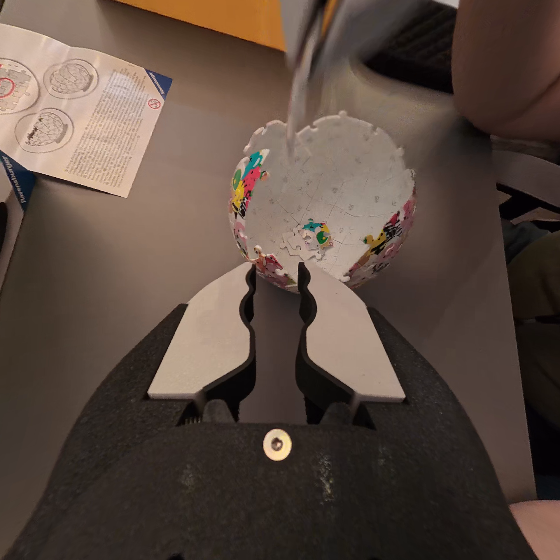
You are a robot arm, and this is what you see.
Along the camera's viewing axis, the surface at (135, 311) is 8.2 inches out.
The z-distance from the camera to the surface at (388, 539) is 1.5 inches.
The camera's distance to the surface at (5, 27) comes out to 9.4 inches.
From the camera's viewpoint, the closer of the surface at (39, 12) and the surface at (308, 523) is the surface at (308, 523).
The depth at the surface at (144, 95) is 9.8 inches.
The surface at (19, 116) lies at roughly 8.8 inches from the camera.
